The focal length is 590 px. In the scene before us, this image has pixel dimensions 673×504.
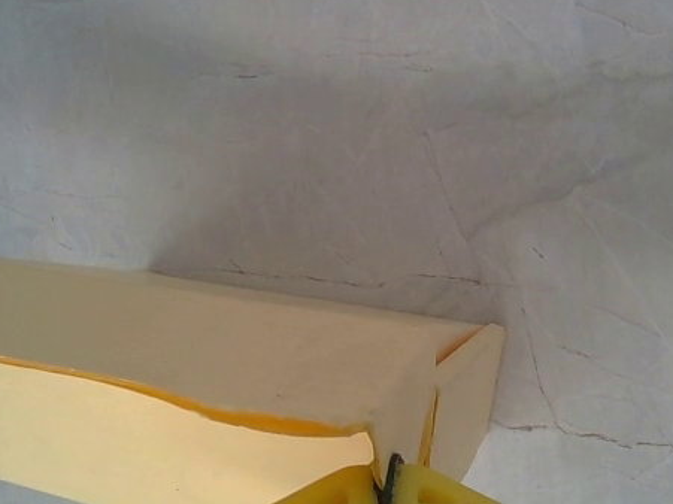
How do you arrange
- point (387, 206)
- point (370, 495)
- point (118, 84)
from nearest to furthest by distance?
point (370, 495) < point (387, 206) < point (118, 84)

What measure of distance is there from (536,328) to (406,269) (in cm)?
5.1

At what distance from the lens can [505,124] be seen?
0.680 feet

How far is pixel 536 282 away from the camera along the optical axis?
0.656 feet

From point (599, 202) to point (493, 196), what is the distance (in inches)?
1.41

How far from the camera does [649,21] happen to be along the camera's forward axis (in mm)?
192

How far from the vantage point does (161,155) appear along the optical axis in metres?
0.26

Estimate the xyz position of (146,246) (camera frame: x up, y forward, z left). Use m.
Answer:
(0.002, 0.261, 0.082)

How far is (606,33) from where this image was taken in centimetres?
19.7

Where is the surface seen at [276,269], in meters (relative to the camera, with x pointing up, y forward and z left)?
(-0.007, 0.237, 0.024)

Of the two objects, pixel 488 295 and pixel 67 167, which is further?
pixel 67 167

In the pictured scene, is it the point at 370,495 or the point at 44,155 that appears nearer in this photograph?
the point at 370,495

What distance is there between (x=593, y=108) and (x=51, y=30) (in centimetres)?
24.5

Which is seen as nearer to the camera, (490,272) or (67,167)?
(490,272)

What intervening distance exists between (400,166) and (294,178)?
0.04 m

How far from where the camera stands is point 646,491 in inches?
7.18

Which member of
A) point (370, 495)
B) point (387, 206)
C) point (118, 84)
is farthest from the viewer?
point (118, 84)

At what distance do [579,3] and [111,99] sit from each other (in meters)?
0.20

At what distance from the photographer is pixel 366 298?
22.2 centimetres

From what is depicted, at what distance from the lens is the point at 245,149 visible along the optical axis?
0.25 m

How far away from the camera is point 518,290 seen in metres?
0.20

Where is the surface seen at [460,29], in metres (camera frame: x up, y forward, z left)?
(0.082, 0.215, -0.046)

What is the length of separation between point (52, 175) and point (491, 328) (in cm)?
21.3
